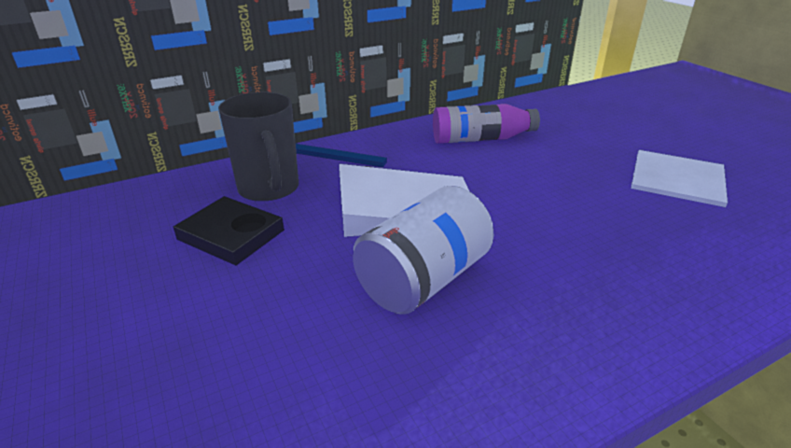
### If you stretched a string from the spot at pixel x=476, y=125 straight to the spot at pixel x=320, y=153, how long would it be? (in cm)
20.7

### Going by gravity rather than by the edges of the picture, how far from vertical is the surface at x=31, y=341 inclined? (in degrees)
90

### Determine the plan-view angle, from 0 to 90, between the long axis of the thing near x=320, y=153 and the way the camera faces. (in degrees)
71

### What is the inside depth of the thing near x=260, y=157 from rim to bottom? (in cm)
9.8

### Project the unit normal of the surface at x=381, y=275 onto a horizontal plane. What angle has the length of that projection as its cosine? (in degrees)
0

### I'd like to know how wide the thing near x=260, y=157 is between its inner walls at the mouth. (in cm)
7.3

